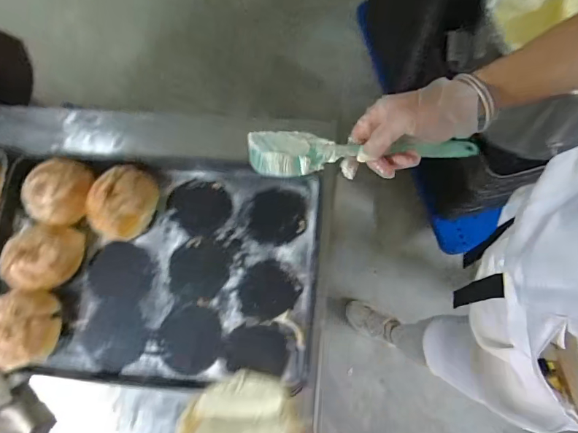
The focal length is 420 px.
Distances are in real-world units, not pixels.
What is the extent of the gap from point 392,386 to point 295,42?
4.647 feet

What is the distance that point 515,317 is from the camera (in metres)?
0.433

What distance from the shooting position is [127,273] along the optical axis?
768 mm

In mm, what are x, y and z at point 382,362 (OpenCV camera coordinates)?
(311, 483, 1343)

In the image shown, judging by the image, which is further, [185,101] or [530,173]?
[185,101]

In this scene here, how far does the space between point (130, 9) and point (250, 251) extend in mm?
1554

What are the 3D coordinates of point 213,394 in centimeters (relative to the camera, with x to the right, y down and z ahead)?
(-8.4, 19.9, 47.1)

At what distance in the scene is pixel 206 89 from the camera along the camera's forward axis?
5.190 feet

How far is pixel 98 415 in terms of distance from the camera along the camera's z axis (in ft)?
2.389

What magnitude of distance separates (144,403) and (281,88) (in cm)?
122.2

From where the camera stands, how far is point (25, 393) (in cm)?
73.5

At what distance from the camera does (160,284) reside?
75.9cm

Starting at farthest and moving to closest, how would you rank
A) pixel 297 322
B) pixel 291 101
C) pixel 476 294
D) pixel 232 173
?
pixel 291 101 > pixel 232 173 > pixel 297 322 > pixel 476 294

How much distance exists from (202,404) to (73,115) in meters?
0.647

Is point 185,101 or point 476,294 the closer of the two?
point 476,294

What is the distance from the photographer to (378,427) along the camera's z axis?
4.234 ft

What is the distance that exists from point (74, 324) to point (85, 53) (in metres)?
1.504

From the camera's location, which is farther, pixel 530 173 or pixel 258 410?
pixel 530 173

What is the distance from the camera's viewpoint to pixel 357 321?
53.01 inches

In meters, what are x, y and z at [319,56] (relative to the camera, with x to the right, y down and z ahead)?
(0.136, -0.702, 1.828)

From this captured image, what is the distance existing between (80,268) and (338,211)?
0.788m

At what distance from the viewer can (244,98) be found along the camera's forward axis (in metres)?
1.593

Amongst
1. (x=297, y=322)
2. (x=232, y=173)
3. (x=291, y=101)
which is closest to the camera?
(x=297, y=322)
